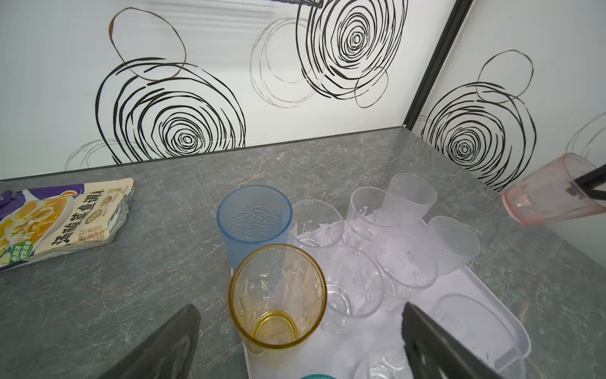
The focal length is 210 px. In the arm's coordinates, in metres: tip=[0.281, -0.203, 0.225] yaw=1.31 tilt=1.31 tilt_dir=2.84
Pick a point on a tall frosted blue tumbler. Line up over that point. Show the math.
Tall frosted blue tumbler: pixel (255, 209)
Going straight down, the gripper lands: below the picture
Offset right in the picture ~ -0.046 m
Offset up in the picture ~ 0.153 m
Picture right, in the arm's axes = (cos(yaw), sin(yaw)) = (cos(1.31), sin(1.31)) = (0.258, 0.966)
Picture up, in the arm's axes = (-sin(yaw), cos(yaw)) = (-0.966, 0.258)
Move = offset right * picture right + offset up * picture up = -0.046 * (0.258, 0.966) + 0.153 * (-0.966, 0.258) = (-0.160, -0.005) m
Goal = tip + move = (0.281, -0.203) + (-0.160, -0.005) = (0.121, -0.208) m
Length of the move = sqrt((-0.160)**2 + (-0.005)**2) = 0.160 m
Lined up before moving (within 0.02 m)? 0.160 >= 0.02, so no
